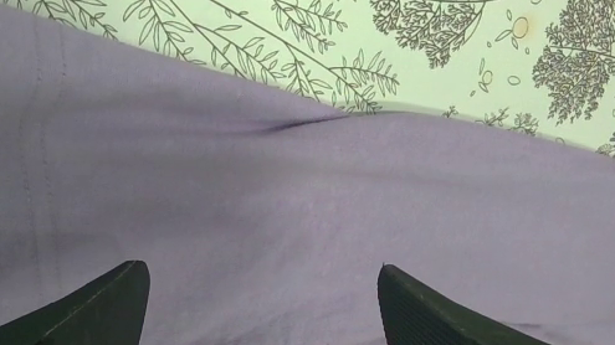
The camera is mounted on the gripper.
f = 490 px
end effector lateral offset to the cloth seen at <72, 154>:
2.4 in to the left
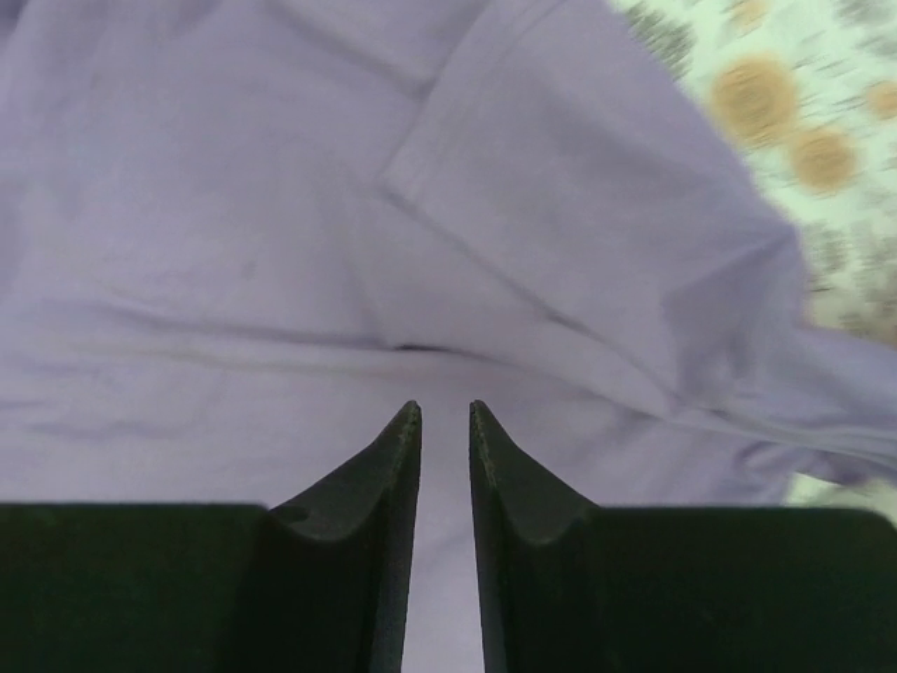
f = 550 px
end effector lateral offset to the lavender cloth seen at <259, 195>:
3.6 in to the left
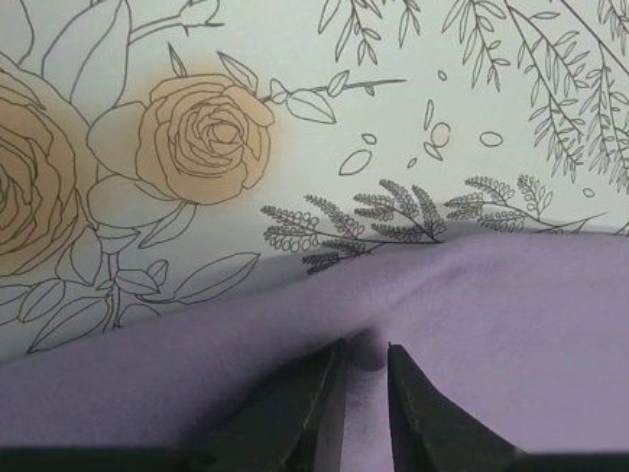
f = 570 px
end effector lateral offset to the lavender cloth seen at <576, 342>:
3.1 in to the right
